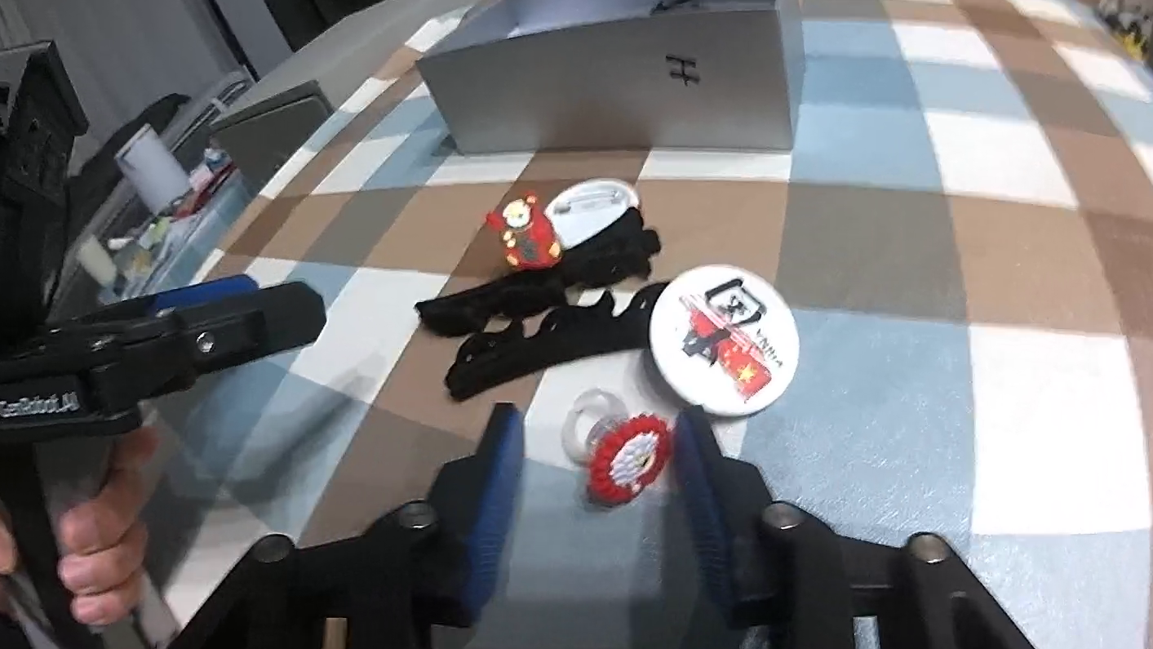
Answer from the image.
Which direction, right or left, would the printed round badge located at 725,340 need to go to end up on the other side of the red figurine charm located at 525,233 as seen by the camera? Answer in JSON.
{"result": "left"}

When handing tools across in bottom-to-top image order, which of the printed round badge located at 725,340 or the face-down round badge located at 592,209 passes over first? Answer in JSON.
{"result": "the printed round badge"}

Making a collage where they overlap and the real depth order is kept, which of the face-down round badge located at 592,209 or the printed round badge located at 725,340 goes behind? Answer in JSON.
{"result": "the face-down round badge"}

